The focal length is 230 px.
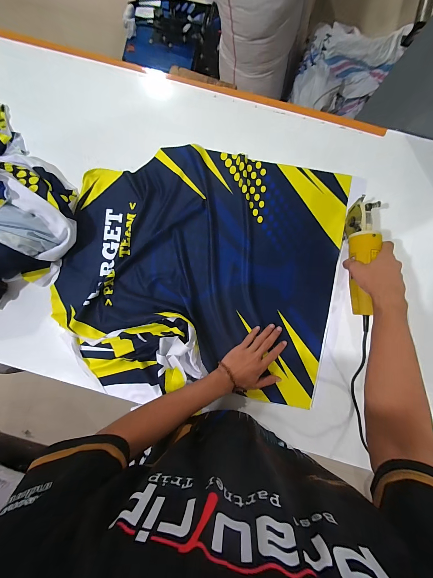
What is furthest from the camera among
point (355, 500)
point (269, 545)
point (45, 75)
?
point (45, 75)

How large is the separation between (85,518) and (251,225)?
545mm

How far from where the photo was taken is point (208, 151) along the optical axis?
22.49 inches

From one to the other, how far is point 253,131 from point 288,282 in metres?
0.413

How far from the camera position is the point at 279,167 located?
570 millimetres

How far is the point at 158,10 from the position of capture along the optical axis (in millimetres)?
1152

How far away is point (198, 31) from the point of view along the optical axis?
1147 mm

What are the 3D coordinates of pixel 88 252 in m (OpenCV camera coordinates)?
(-0.311, -0.089, 0.568)

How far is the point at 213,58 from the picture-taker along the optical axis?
1.227m

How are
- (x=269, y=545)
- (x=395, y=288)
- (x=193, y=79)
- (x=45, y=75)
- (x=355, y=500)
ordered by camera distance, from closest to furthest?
(x=269, y=545) → (x=355, y=500) → (x=395, y=288) → (x=45, y=75) → (x=193, y=79)

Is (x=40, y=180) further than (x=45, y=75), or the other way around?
(x=45, y=75)

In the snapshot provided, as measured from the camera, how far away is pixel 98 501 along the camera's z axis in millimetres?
249

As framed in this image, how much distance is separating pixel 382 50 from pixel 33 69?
124.3 centimetres

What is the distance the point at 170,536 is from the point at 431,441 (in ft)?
1.175

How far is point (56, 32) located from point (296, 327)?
7.589ft

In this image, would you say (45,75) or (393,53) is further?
(393,53)

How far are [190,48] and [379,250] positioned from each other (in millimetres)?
1453

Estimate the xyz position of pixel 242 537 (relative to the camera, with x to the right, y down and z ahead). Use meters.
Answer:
(0.025, 0.235, 0.221)

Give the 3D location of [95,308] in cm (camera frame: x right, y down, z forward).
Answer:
(-29.0, 4.6, 56.0)

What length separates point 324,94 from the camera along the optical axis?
3.392 ft

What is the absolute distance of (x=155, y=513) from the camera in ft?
0.756

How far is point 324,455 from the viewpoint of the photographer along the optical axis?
55.9cm

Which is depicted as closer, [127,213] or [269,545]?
[269,545]
